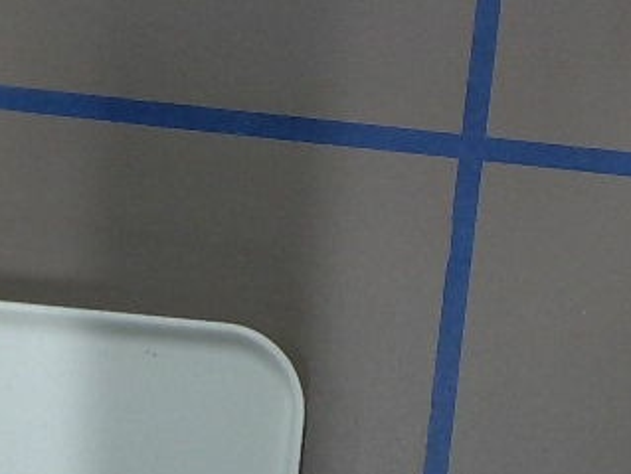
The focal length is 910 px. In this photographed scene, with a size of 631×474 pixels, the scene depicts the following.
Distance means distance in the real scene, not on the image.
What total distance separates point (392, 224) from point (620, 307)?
100 millimetres

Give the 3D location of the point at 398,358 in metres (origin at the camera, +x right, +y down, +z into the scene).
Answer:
(0.034, 0.050, 0.380)

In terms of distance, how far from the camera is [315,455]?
387 millimetres

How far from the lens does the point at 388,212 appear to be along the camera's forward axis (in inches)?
14.74

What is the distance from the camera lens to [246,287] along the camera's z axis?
0.38 meters

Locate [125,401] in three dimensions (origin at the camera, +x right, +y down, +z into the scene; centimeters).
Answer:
(-7.6, 6.6, 39.0)

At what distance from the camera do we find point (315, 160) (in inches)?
14.79

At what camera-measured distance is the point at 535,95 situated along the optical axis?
363 mm

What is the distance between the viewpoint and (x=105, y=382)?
0.39 metres

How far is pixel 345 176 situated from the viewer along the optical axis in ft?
1.23

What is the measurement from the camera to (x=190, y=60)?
37.7 cm

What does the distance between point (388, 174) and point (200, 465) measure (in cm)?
14.1

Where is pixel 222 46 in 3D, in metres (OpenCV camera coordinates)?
(-0.038, -0.078, 0.375)

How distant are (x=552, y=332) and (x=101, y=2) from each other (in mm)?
229

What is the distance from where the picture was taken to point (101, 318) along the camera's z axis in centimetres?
38.6

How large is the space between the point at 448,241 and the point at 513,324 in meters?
0.04

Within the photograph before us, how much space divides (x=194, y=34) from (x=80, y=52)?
0.05m

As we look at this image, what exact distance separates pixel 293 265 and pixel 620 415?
0.486 feet
